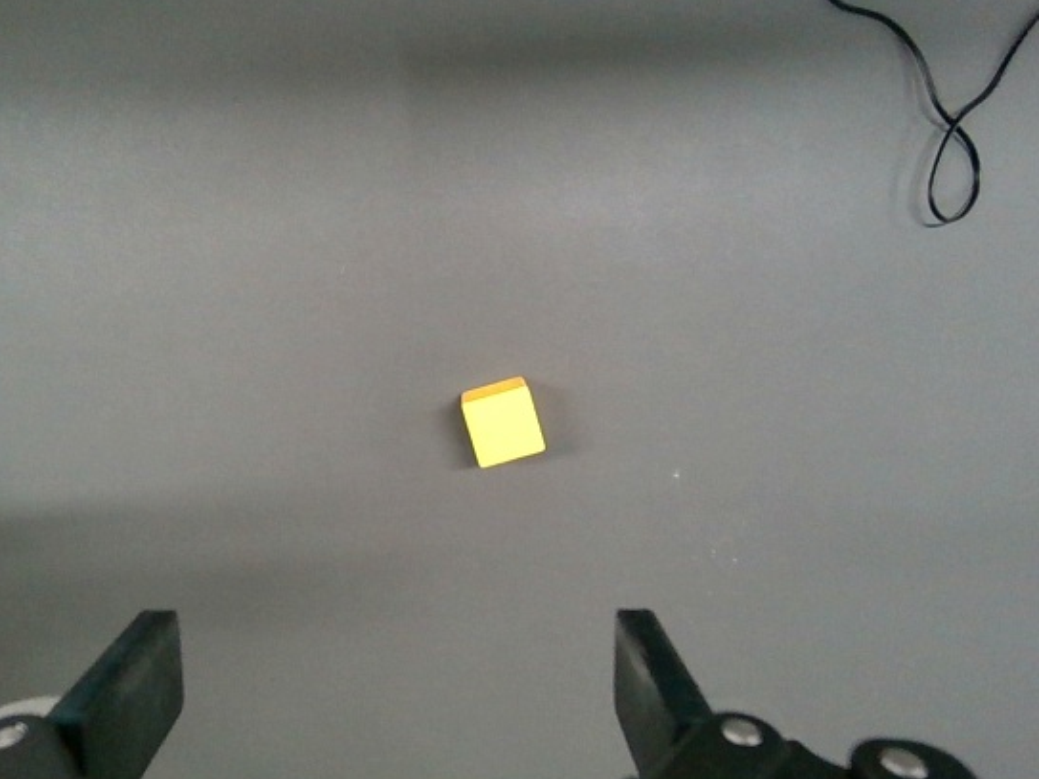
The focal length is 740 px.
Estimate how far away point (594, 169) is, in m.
0.56
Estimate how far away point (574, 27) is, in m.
0.55
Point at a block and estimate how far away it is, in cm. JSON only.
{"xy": [500, 425], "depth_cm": 54.1}
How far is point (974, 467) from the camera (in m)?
0.59
